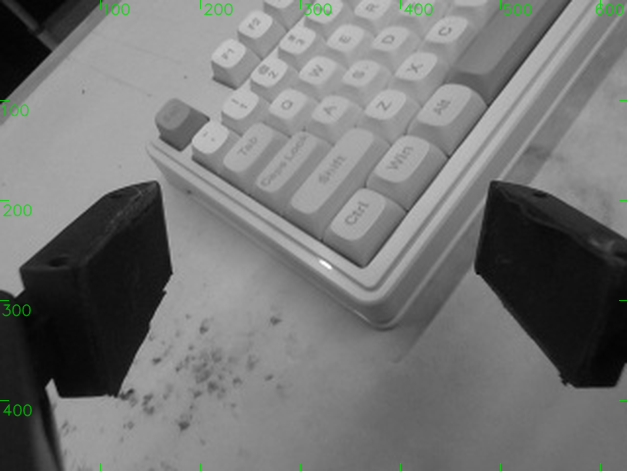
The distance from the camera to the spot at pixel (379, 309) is 131 millimeters.
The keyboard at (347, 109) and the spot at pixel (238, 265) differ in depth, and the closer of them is the keyboard at (347, 109).
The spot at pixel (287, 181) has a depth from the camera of 150 millimeters.
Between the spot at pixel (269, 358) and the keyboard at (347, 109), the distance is 95 millimeters.
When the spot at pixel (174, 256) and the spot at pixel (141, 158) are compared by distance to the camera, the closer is the spot at pixel (174, 256).
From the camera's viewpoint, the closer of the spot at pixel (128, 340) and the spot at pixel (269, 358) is the spot at pixel (128, 340).
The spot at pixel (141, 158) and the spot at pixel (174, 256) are 82 millimeters apart.
